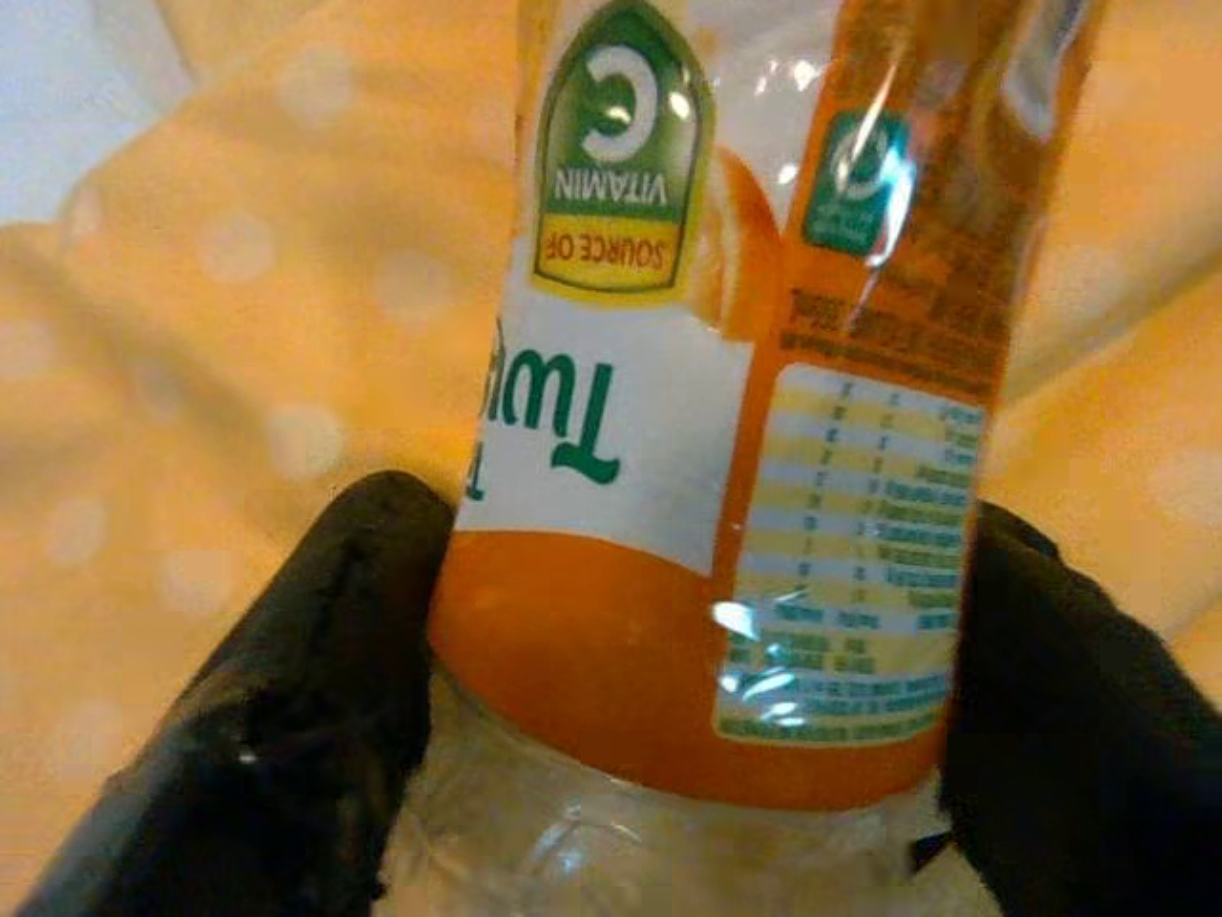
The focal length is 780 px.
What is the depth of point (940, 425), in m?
0.064
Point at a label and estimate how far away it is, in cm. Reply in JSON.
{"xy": [625, 128], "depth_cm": 6.3}
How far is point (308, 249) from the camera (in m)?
0.107
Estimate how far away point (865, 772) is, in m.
0.064
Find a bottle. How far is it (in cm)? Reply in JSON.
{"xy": [694, 629], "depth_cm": 6.2}
